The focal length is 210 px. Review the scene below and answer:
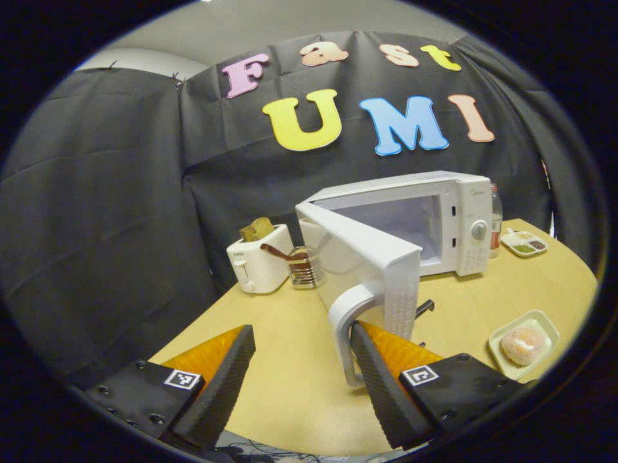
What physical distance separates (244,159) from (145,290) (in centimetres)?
79.3

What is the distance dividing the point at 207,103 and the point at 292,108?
513 millimetres

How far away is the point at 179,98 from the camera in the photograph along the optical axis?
79.0cm

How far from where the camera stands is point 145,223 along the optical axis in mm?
666

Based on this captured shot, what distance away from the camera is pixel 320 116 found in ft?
2.528

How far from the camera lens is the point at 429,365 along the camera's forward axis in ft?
0.205

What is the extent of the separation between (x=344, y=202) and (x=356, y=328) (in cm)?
34.3

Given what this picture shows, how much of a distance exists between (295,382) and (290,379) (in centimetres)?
1.4

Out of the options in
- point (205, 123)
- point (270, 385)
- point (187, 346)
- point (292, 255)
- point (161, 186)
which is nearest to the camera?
point (270, 385)

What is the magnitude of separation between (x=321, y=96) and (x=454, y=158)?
0.675 m

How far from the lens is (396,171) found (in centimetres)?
77.4

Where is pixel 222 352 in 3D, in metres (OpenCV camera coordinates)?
(-0.047, 0.076, 0.087)

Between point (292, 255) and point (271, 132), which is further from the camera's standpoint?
point (271, 132)

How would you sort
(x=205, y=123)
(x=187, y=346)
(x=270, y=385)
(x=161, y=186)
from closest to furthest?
(x=270, y=385) → (x=187, y=346) → (x=161, y=186) → (x=205, y=123)

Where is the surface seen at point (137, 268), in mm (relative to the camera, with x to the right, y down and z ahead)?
(-694, 169, 607)

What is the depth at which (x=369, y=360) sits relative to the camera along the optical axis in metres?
0.086

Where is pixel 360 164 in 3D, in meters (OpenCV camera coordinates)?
(0.215, -0.316, 0.794)

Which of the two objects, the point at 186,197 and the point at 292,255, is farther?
the point at 186,197

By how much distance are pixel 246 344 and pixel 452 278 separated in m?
0.485

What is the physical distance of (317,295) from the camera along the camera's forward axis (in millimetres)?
527

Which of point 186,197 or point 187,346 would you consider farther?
point 186,197

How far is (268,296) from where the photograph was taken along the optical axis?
575mm

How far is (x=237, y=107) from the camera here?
0.808 m
